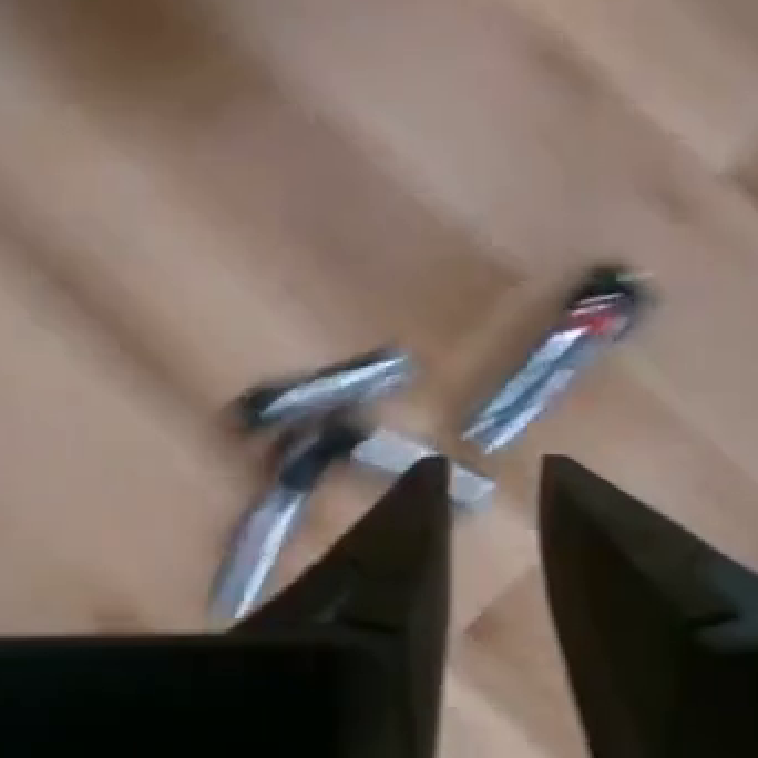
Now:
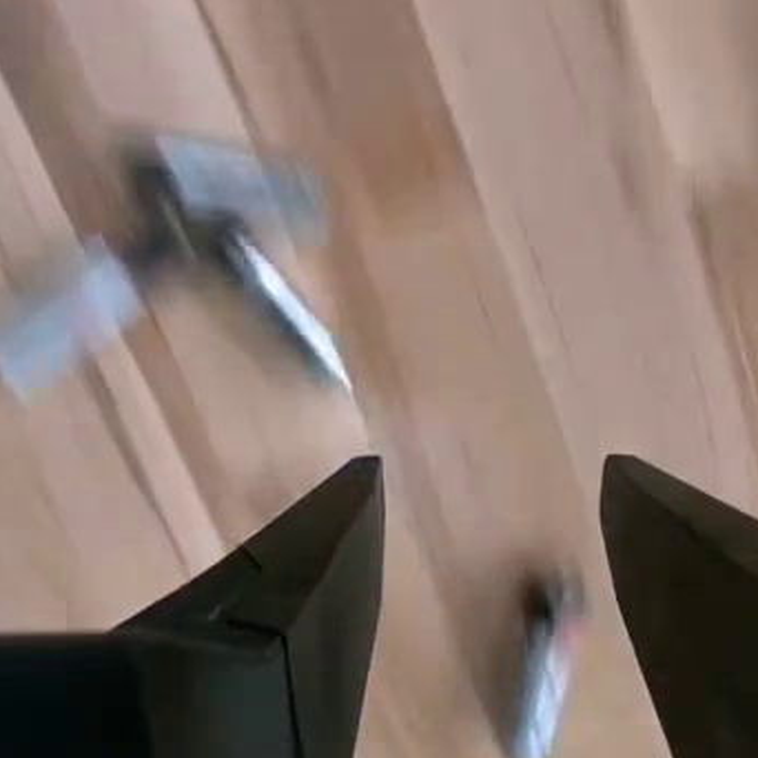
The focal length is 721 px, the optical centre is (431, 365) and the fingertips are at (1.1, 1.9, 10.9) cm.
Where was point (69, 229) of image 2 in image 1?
[243, 501]
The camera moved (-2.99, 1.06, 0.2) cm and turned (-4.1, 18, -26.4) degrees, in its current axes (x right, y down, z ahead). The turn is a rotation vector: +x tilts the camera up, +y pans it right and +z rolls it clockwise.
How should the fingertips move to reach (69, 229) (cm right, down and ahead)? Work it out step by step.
Same point in image 1: (243, 501)
Lens distortion: small
Without the rotation = (243, 501) rotated by (4.1, -18, 26.4) degrees = (-58, 298)
Parallax in x = -58 - 69 = -127 px
Pixels from centre = -58 - 431 = -489 px
Depth = (focal length · move right - pixels from centre · move ahead) / parallax = (721 · (-2.99) - (-489) · 0.2) / (-127) = (-2155.79 - (-97.8)) / (-127) = -2057.99 / (-127) = 16.2 cm
Right of the camera = (x - centre x) · depth / focal length = (69 - 431) · 16.2 / 721 = -8.1 cm
Down from the camera = (y - centre y) · depth / focal length = (229 - 365) · 16.2 / 721 = -3.1 cm
From the fingertips = (right, down, depth) - fingertips = (-8.1, -3.1, 16.2) - (1.1, 1.9, 10.9) = (-9.2, -5.0, 5.3) cm
Would the fingertips close on that exact spot? no
